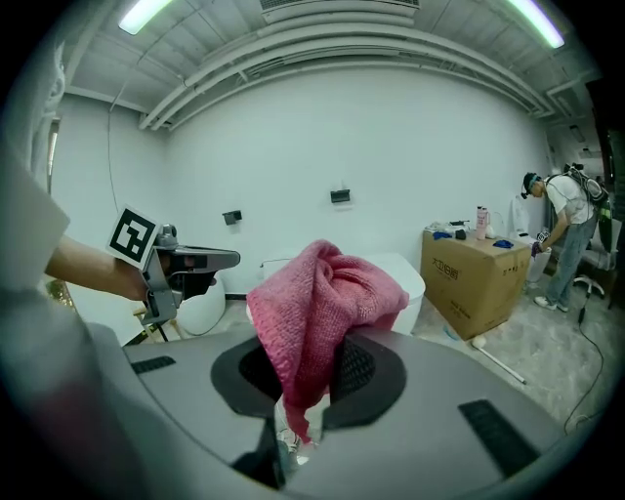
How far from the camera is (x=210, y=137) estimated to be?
1246 millimetres

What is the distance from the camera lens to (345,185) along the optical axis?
49.09 inches

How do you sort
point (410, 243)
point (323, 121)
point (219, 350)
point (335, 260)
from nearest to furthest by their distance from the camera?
point (219, 350)
point (335, 260)
point (323, 121)
point (410, 243)

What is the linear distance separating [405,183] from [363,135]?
589 millimetres

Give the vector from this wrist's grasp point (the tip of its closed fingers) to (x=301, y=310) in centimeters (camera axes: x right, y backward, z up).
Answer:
(0.0, 3.0, 1.9)

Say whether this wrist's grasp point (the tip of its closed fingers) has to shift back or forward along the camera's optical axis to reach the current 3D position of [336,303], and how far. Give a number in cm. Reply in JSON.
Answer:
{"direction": "back", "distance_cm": 2.4}

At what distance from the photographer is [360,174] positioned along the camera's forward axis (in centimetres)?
122.5

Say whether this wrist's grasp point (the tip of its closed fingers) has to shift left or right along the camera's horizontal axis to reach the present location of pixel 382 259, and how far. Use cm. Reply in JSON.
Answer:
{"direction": "right", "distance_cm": 58.6}

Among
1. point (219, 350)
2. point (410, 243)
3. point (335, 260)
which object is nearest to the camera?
point (219, 350)

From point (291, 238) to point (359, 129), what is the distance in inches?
48.78

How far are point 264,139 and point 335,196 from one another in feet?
3.03

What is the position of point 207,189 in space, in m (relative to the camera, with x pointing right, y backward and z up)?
(-1.224, -1.410, 0.664)

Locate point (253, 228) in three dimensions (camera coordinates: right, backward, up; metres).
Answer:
(-0.640, -1.472, 0.208)

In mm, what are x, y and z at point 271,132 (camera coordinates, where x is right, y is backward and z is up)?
(-416, -1199, 1132)

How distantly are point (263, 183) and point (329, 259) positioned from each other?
148.7 cm

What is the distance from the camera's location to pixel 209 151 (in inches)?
50.89

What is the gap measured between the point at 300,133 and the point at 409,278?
1516 millimetres

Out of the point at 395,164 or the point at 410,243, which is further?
the point at 410,243

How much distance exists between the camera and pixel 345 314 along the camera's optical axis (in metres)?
0.08

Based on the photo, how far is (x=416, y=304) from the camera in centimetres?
68.4

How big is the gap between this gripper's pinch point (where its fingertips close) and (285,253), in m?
1.20

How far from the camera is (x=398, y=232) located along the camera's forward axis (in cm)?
131.6

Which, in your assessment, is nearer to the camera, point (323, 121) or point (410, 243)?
point (323, 121)

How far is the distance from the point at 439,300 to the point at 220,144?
267.7 centimetres

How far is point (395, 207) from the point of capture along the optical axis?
4.134ft

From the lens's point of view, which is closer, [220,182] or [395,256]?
[395,256]

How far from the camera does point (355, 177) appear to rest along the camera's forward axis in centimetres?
123.7
